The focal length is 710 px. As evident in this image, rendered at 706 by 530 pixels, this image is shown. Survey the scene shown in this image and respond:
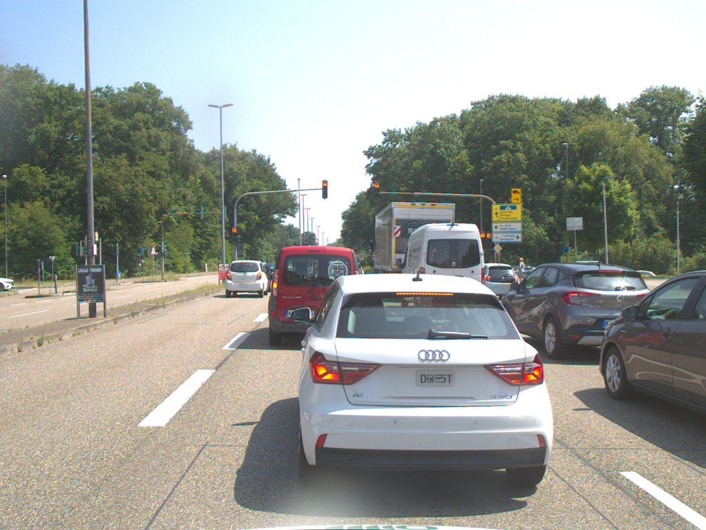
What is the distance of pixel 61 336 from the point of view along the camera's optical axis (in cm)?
1333

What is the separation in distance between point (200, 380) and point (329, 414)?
503 centimetres

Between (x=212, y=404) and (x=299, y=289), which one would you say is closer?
(x=212, y=404)

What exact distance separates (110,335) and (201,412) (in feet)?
26.7

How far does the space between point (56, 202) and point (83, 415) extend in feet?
243

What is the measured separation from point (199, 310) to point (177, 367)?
12.1 metres

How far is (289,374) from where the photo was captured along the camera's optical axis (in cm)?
980

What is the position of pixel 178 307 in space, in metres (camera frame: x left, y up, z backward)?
(5.76, -1.34, -23.43)

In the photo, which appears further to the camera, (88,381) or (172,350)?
(172,350)

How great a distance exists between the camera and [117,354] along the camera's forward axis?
11.5m

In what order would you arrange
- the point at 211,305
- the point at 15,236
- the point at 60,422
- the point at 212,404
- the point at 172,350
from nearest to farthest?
the point at 60,422 → the point at 212,404 → the point at 172,350 → the point at 211,305 → the point at 15,236

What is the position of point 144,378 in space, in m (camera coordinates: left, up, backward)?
(2.75, -1.42, -9.34)

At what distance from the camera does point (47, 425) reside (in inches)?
259

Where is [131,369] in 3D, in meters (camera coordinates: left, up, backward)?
(3.13, -1.40, -10.01)

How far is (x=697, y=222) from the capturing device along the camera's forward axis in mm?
26689

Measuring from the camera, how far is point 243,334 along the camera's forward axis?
15.0 meters

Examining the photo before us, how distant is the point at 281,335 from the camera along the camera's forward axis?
12.9 m

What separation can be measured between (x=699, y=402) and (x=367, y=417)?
12.7 feet

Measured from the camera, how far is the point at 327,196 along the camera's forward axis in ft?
155

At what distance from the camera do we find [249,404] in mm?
7707

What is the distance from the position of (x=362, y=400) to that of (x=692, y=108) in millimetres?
26233

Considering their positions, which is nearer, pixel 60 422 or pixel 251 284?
pixel 60 422

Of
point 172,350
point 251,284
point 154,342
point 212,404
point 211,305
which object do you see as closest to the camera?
point 212,404
